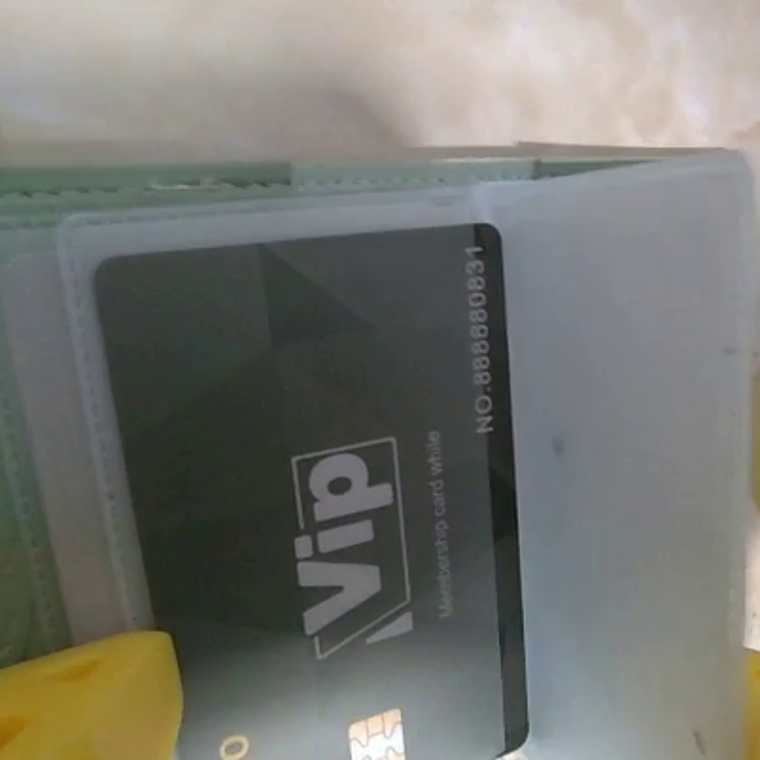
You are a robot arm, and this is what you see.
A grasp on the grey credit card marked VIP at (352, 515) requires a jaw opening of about 1.6 cm.
